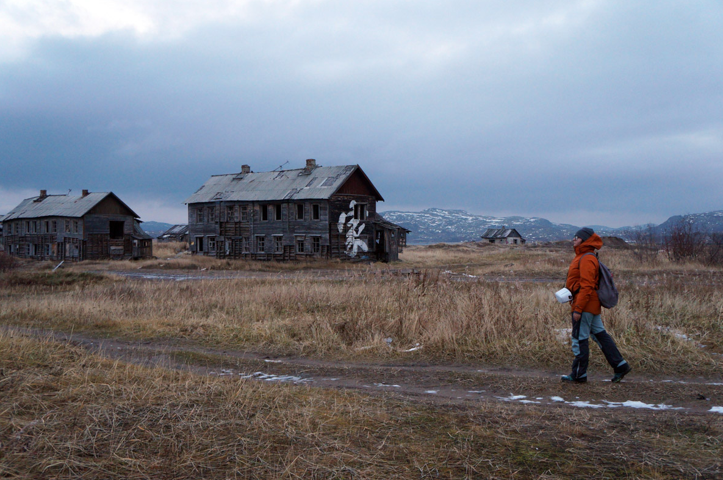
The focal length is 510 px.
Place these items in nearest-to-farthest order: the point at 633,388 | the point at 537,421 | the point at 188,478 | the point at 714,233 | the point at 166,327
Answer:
1. the point at 188,478
2. the point at 537,421
3. the point at 633,388
4. the point at 166,327
5. the point at 714,233

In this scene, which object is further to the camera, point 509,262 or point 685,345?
point 509,262

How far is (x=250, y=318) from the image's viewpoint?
11429 mm

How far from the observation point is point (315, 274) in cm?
2455

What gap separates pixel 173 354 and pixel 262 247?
29.0 m

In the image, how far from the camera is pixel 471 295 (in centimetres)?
1030

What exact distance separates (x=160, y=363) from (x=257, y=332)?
2.50m

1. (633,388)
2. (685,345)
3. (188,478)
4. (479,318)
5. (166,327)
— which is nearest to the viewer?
(188,478)

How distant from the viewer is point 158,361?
7.70 m

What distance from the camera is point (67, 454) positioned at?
3.72 metres

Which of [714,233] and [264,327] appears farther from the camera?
[714,233]

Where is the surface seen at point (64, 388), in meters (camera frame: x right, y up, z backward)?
(-3.04, -1.52, -5.20)

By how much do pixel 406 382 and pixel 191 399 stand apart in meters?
2.86

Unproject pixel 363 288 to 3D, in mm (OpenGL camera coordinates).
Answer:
(47, -1254, -13140)

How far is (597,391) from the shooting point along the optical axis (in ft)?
19.7

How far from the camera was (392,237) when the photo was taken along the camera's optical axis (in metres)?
37.6

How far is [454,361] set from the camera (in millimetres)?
7925

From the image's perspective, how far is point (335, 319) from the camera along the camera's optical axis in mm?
10259

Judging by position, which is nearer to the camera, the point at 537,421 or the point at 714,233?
the point at 537,421

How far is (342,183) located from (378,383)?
28.8 metres

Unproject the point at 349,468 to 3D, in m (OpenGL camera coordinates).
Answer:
(-0.08, -1.62, -3.59)

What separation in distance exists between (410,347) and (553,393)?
120 inches

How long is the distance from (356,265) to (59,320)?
2131 centimetres
